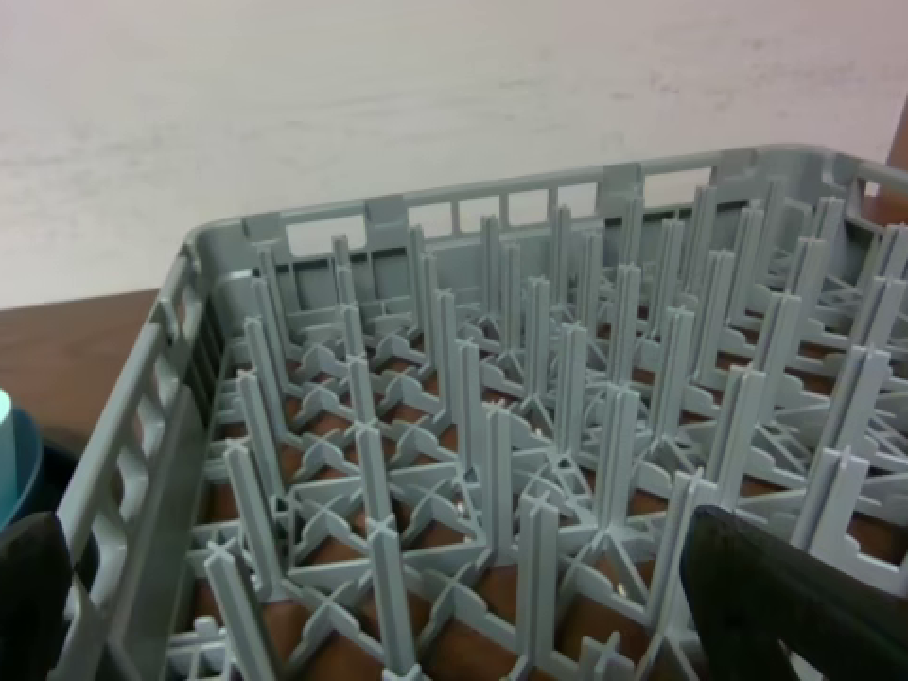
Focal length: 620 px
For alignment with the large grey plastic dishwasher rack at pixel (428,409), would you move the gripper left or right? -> right
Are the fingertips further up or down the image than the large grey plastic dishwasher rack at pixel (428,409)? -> down
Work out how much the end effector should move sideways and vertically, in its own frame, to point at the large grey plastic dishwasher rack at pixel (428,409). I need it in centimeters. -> right by 3.5, then down by 13.2
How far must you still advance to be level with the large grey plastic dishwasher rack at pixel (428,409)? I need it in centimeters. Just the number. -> 26.5
